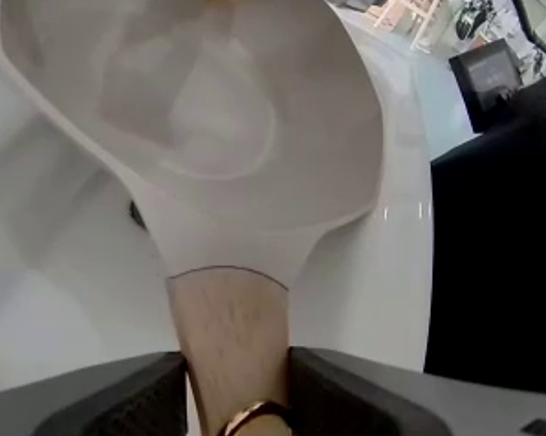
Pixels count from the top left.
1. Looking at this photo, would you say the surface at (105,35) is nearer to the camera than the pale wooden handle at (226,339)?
No.
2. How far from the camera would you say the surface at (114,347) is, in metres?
0.144 metres.
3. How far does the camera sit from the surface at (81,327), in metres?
0.140 metres.
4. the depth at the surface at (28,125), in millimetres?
141 millimetres.
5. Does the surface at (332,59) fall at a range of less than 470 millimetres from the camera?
Yes.
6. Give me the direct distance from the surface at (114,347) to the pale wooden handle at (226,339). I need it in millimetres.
106 millimetres.
